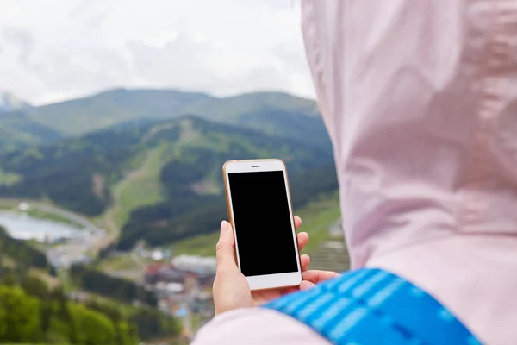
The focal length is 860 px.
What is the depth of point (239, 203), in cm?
100.2
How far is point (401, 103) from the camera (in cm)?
86.3
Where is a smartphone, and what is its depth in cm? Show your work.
Position in the image: (262, 222)
Opposite edges: (250, 161), (276, 287)
Apparent size = sqrt((276 - 250)^2 + (287 - 161)^2) = 129 px
Actual size ≈ 15.0 cm
Distance from the camera = focal length * actual size / apparent size = 860 * 15.0 / 129 = 100.0 cm
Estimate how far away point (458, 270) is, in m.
0.86
